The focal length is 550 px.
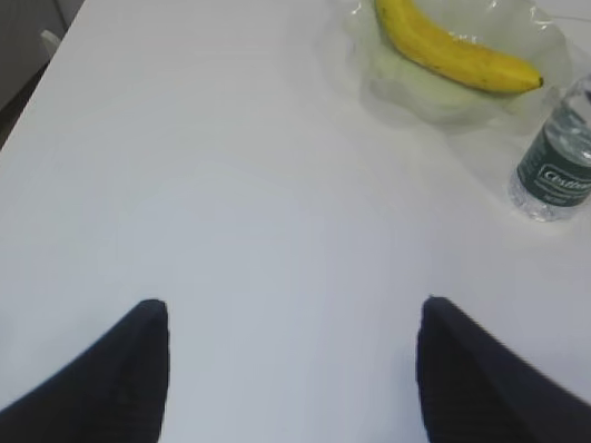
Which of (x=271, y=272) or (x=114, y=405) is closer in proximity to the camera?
(x=114, y=405)

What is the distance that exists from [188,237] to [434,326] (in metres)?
0.36

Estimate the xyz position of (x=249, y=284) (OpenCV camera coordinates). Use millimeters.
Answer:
(-36, 50, 435)

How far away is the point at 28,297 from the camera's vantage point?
16.56 inches

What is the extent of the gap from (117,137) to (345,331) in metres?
0.28

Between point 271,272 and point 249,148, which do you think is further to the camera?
point 249,148

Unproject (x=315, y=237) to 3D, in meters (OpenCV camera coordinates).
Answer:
(0.017, 0.013, 0.461)

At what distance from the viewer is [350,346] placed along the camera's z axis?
41.2 centimetres

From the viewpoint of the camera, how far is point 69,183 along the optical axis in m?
0.48

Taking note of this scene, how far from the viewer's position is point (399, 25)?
56.2 centimetres

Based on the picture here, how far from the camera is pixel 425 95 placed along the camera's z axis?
56.2cm

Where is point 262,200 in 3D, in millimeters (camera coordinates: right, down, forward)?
(-29, -18, 480)

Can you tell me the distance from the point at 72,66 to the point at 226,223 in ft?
0.85

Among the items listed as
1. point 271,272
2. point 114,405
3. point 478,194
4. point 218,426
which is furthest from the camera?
point 478,194

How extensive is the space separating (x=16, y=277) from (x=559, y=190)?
0.43 meters

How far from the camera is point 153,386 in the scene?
0.11 metres

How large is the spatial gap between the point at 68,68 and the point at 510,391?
57.7 centimetres

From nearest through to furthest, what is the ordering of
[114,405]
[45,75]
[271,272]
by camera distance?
[114,405] < [271,272] < [45,75]

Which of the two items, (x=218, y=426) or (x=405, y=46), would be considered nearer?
(x=218, y=426)

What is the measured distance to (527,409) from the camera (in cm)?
8.0

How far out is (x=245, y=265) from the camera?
444 millimetres

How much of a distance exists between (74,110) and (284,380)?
1.086 feet

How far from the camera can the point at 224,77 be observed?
56.4 centimetres
